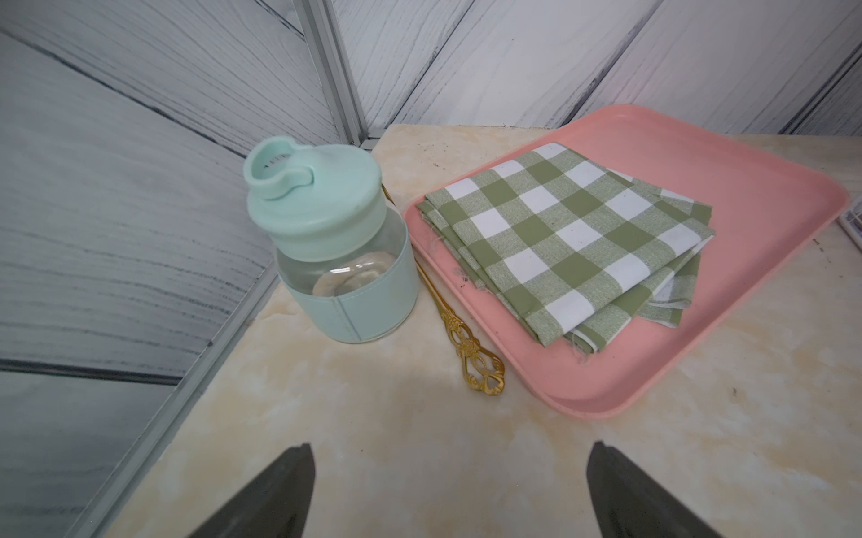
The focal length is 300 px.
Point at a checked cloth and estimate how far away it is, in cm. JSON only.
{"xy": [555, 232], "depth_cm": 22.7}
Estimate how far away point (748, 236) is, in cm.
22.5
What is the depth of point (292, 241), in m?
0.136
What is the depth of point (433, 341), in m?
0.198
